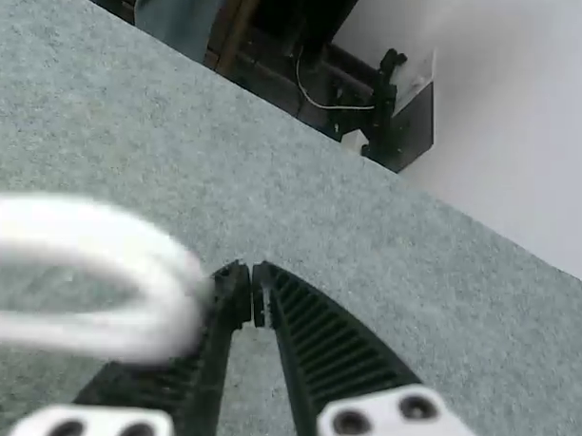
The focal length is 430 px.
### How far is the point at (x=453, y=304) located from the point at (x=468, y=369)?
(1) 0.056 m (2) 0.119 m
1

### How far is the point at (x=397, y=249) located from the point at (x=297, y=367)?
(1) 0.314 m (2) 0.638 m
1

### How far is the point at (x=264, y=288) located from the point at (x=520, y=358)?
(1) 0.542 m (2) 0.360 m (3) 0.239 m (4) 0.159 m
2

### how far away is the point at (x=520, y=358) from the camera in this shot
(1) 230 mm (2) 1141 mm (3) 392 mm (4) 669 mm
3

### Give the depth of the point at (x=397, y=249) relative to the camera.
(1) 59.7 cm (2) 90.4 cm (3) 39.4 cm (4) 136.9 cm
3

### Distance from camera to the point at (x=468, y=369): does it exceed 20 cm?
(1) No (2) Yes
2

